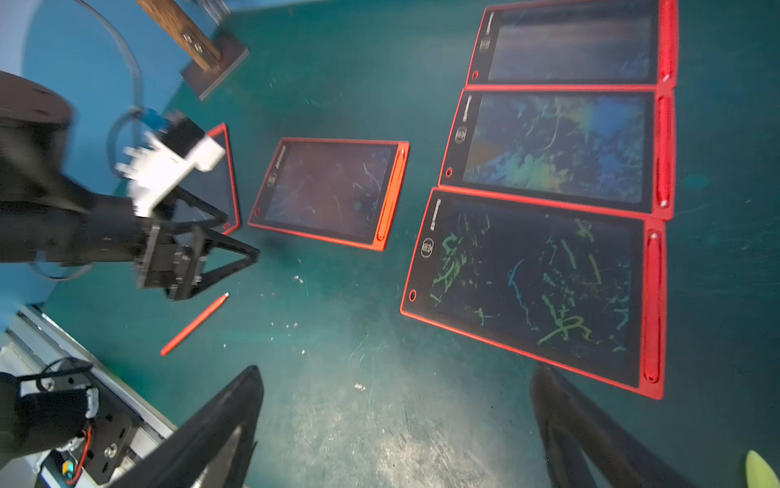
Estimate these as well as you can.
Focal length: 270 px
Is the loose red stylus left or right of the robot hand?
left

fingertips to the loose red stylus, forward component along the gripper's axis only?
0.221 metres

